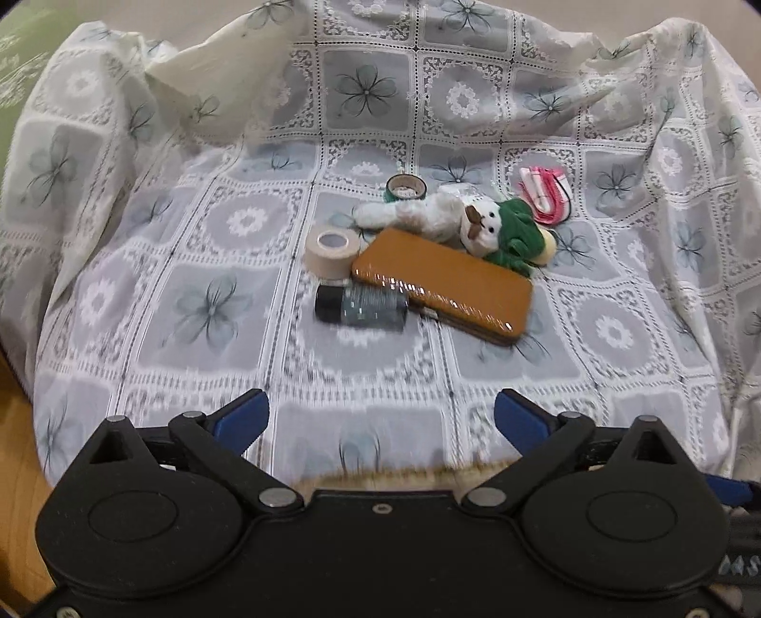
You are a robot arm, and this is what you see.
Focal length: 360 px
If a slot were cut just big enough for the dark bottle @ (352, 305) to pass through lying flat, could the orange case @ (479, 297) also pass through it?
Answer: no
Suppose you set the orange case @ (479, 297) and the dark bottle @ (352, 305) one over the other. Which one could fully conceal the other beneath it, the dark bottle @ (352, 305) or the orange case @ (479, 297)?
Answer: the orange case
